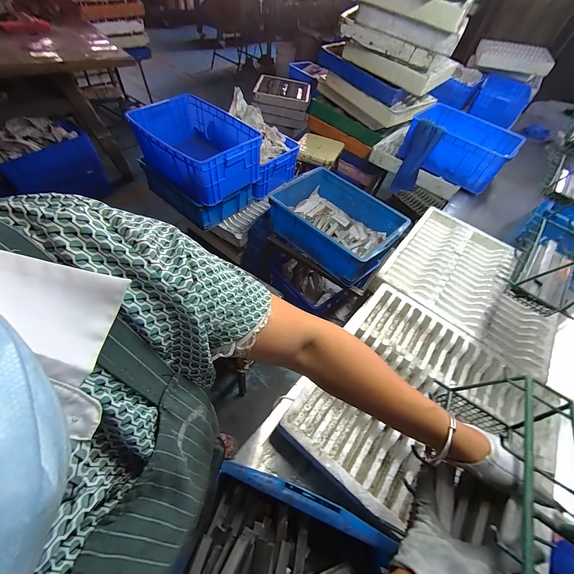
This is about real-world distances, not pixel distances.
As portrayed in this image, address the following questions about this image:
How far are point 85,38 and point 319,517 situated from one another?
8.317 ft

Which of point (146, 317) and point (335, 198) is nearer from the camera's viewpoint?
point (146, 317)

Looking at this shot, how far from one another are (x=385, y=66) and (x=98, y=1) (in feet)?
6.708

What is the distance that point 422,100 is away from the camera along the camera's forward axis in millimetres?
1598

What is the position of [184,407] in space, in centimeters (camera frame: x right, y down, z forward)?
(-9.9, 11.6, 25.1)

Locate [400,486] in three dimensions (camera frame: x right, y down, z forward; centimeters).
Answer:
(24.2, 42.6, 55.8)

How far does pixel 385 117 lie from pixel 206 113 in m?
1.008

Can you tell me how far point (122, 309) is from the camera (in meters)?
0.186

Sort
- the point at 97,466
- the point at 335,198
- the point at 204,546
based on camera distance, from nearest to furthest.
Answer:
1. the point at 97,466
2. the point at 204,546
3. the point at 335,198

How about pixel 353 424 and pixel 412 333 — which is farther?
pixel 412 333

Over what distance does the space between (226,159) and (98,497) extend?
1.072m

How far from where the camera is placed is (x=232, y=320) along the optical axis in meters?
0.250

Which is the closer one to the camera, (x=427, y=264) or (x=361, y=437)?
(x=361, y=437)

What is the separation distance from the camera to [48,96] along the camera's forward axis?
5.025ft

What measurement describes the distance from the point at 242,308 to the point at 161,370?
8.8 centimetres

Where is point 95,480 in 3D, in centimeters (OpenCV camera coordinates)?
(-13.3, 13.4, 18.1)

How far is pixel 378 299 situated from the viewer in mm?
840

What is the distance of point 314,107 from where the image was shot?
1.827m

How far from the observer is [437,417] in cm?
30.1

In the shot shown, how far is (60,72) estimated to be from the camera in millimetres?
1467

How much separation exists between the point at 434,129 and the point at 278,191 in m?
0.885

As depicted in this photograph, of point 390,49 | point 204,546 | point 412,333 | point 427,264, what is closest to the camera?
point 204,546

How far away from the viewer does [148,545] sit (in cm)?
20.5
